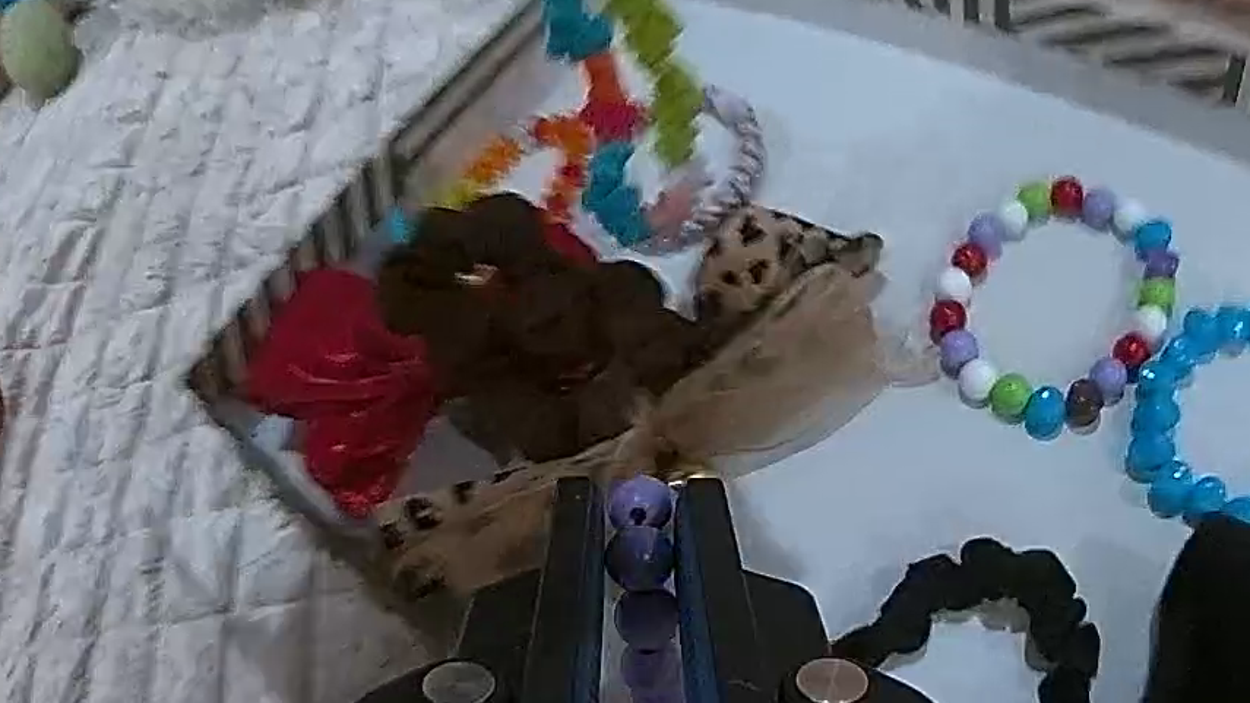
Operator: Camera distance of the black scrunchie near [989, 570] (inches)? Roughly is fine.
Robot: Looks like 7 inches.
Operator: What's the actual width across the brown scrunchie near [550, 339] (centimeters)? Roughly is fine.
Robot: I'd say 7 centimeters.
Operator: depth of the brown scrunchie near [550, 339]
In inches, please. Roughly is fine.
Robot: Its depth is about 8 inches.
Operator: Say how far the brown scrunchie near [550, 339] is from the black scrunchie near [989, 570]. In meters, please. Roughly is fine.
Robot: Looks like 0.11 meters.
